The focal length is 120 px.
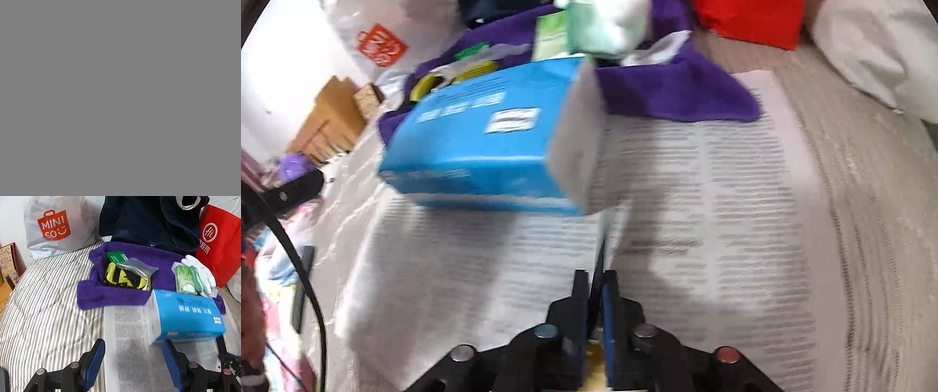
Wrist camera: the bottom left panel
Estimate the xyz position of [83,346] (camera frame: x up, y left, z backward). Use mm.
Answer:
(-87, 64, -185)

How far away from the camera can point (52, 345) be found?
17.9 centimetres

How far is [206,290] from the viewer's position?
25.9 centimetres

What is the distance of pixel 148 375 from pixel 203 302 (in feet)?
0.57

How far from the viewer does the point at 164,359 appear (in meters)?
0.18

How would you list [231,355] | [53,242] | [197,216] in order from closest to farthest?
[231,355] → [53,242] → [197,216]

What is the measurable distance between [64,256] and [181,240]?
0.41m

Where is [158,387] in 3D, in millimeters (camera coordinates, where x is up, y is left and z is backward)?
(-147, -56, -144)

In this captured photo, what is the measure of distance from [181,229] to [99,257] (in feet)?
0.97

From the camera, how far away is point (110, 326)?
21.5 centimetres

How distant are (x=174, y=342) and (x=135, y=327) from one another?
0.252 ft

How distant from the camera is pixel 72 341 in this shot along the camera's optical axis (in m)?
0.19

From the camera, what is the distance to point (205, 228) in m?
0.34

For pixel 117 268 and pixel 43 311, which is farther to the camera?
pixel 117 268

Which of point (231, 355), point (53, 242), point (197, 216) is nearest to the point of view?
point (231, 355)

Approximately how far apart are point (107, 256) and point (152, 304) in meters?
0.20

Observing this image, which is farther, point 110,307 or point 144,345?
point 110,307

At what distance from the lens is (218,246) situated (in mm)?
282

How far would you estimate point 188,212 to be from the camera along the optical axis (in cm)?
32.5

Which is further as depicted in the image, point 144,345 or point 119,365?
point 144,345

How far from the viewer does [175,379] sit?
0.201 feet

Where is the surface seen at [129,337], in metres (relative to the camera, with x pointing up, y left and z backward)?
(-0.076, -0.016, -0.204)

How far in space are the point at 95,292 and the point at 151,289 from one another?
13.4 cm
